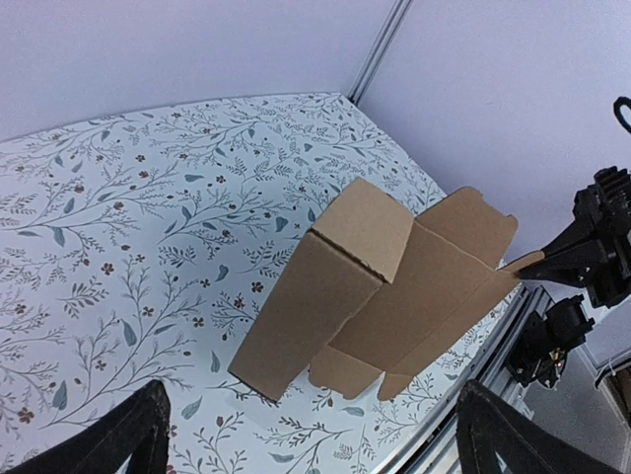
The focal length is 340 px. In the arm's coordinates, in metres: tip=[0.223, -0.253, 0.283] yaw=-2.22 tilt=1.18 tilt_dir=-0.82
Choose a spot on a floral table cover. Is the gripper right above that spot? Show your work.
Floral table cover: pixel (152, 224)
Going straight down, the gripper lands at: (213, 447)
Gap right in the picture ≈ -0.129 m
Gap up in the picture ≈ 0.269 m
Picture right, in the arm's axes = (cos(yaw), sin(yaw)) = (cos(-2.22), sin(-2.22)) = (-0.605, -0.797)
Picture up, in the arm's axes = (-sin(yaw), cos(yaw)) = (0.797, -0.605)
Move = gap right · picture right + gap up · picture up = -0.129 · (-0.605, -0.797) + 0.269 · (0.797, -0.605) = (0.292, -0.060) m
New position = tip + move = (0.223, -0.253) + (0.292, -0.060) = (0.515, -0.313) m
Length of the move = √(0.292² + (-0.060)²) = 0.298 m
Lined up (within 0.02 m)? 0.298 ≥ 0.02, so no
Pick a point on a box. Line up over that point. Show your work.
Box: pixel (410, 266)
Going straight down, the gripper lands at: (213, 447)
Gap right in the picture ≈ 0.113 m
Gap up in the picture ≈ 0.129 m
Picture right, in the arm's axes = (cos(yaw), sin(yaw)) = (cos(-2.22), sin(-2.22)) = (-0.605, -0.797)
Picture up, in the arm's axes = (-sin(yaw), cos(yaw)) = (0.797, -0.605)
Move = gap right · picture right + gap up · picture up = 0.113 · (-0.605, -0.797) + 0.129 · (0.797, -0.605) = (0.034, -0.168) m
New position = tip + move = (0.223, -0.253) + (0.034, -0.168) = (0.257, -0.421) m
Length of the move = √(0.034² + (-0.168)²) = 0.171 m
Lined up before moving (within 0.02 m)? 0.171 ≥ 0.02, so no
